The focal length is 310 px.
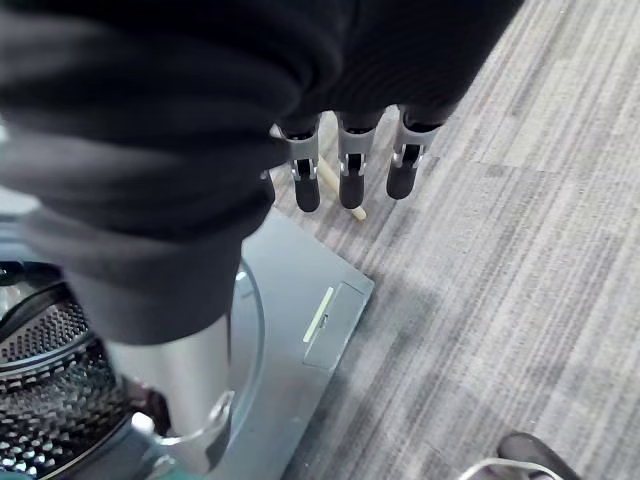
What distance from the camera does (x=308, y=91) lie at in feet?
0.215

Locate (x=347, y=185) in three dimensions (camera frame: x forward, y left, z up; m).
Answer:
(0.177, -0.024, 0.039)

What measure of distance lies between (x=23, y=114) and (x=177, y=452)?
88 millimetres

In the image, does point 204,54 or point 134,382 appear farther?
point 134,382

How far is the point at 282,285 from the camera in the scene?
383 mm

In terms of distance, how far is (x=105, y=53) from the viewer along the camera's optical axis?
4.0 centimetres

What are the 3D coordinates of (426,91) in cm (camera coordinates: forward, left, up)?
(8.6, -3.3, 4.4)

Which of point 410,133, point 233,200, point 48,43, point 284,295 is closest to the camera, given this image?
point 48,43

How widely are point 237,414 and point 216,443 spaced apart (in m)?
0.324

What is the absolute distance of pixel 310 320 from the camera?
0.437 meters

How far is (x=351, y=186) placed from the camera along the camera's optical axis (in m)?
0.177

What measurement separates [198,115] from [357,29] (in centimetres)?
3.9

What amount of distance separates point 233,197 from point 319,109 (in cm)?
4.7

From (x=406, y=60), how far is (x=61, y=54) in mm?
67

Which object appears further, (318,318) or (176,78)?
(318,318)

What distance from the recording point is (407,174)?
0.526ft

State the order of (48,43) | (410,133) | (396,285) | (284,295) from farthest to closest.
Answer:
1. (396,285)
2. (284,295)
3. (410,133)
4. (48,43)

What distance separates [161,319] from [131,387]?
24 mm

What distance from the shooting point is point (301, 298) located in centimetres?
41.2

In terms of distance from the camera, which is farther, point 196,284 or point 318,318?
point 318,318

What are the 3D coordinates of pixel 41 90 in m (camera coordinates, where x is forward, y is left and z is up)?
(0.041, 0.035, 0.022)

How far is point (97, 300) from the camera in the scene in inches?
2.43

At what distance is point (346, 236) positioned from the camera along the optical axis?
0.655 meters
